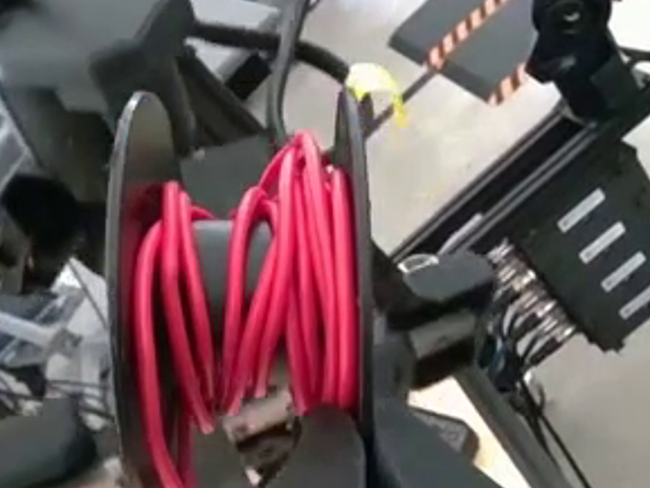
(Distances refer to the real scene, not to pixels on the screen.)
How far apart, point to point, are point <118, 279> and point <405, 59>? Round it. 295 cm
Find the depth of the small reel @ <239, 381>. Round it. 12 cm
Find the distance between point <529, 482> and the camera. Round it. 48 cm
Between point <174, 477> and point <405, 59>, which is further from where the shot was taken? Point <405, 59>
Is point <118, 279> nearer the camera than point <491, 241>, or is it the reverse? Point <118, 279>
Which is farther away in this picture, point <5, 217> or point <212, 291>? Point <5, 217>
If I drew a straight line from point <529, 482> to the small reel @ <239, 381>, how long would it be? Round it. 41 cm
